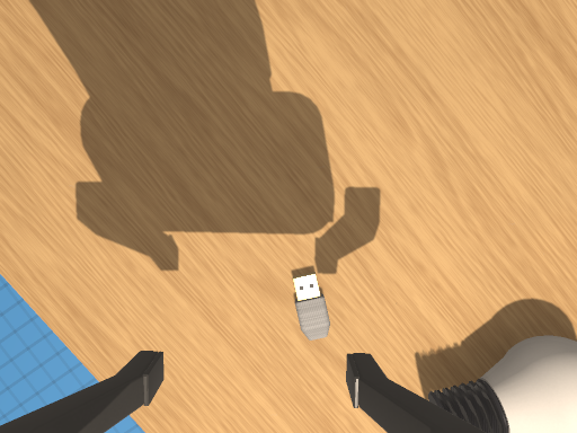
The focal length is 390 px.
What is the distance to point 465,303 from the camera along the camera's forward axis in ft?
0.668

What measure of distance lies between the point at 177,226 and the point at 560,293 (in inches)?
7.90

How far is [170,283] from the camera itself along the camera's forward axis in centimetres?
20.3

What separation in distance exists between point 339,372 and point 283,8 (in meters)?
0.187

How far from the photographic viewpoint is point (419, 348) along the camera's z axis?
206 mm

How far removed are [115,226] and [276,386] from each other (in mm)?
118

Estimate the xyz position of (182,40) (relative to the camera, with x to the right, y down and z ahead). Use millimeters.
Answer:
(-52, -87, 193)

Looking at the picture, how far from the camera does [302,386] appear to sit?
0.208 meters

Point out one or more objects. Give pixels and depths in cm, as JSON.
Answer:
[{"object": "plug", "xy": [311, 307], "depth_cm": 19.5}, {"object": "bulb", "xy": [521, 390], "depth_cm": 17.0}]

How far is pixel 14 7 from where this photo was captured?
0.631 feet

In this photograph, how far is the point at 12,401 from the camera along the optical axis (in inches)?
8.26

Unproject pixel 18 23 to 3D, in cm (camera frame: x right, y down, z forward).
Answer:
(-13.3, -9.5, 19.3)

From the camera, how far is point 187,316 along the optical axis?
20.5 cm

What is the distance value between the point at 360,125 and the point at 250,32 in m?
0.071

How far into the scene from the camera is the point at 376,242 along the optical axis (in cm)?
20.1
